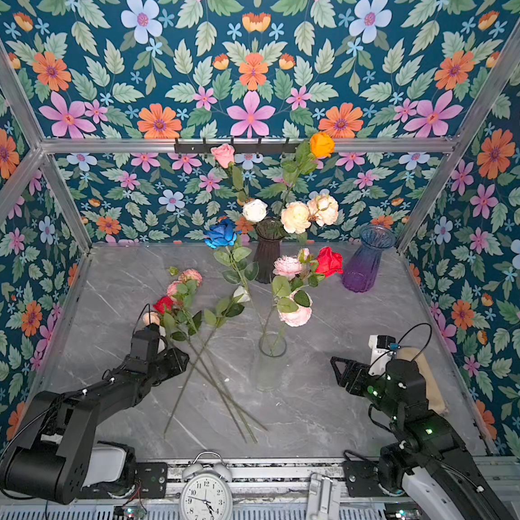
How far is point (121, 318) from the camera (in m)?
1.030
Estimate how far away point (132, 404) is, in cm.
64.3
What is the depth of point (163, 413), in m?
0.849
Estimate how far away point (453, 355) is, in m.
0.997
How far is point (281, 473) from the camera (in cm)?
77.0
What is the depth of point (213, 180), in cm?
105.2
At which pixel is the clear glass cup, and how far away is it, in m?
(272, 347), 0.789 m
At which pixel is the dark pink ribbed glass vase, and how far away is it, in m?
(268, 232), 0.930 m
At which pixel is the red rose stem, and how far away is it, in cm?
(329, 262), 59.5 cm
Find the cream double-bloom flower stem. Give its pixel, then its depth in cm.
(297, 216), 77.6 cm
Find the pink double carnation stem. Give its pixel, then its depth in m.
(293, 305), 0.640 m
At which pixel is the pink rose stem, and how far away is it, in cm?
(223, 154), 84.5 cm
